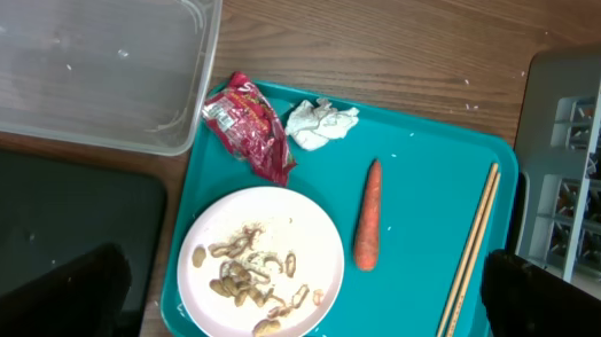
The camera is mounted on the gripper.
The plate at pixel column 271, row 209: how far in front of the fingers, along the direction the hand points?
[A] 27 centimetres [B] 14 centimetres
[A]
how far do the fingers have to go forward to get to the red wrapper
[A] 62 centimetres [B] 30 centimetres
[B]
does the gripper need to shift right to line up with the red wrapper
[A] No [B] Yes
[A]
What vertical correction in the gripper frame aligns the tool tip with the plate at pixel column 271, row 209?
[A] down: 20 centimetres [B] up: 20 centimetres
[A]
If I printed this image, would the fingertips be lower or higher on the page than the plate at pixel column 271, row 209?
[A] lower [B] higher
[A]
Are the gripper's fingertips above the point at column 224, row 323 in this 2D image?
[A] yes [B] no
[A]
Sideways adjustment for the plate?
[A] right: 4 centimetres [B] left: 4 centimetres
[B]
